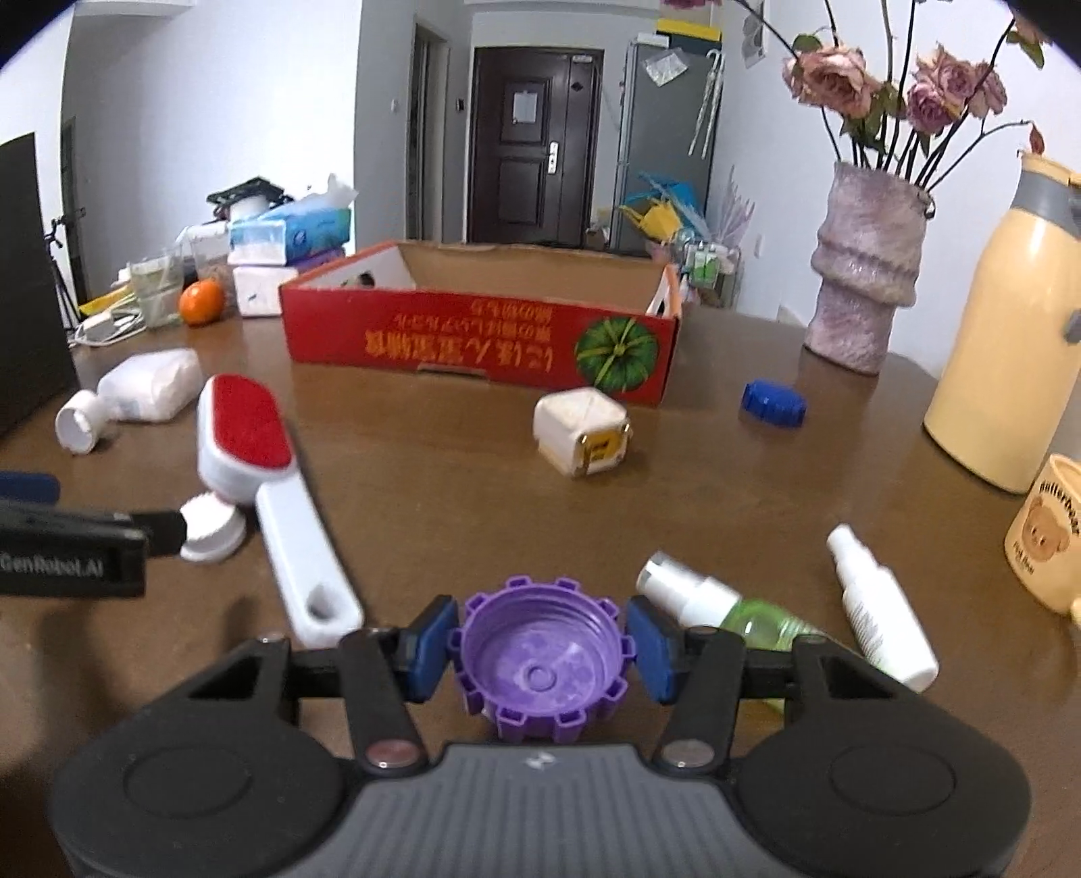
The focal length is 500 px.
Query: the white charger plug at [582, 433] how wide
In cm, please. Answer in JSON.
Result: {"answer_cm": 5.8}
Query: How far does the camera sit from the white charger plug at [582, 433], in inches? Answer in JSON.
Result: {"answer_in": 10.7}
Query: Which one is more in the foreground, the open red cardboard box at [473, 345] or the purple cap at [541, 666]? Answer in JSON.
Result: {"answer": "purple cap"}
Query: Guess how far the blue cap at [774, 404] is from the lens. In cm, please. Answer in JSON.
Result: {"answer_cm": 36.1}
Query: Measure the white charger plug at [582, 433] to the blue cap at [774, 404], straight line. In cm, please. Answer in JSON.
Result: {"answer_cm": 18.7}
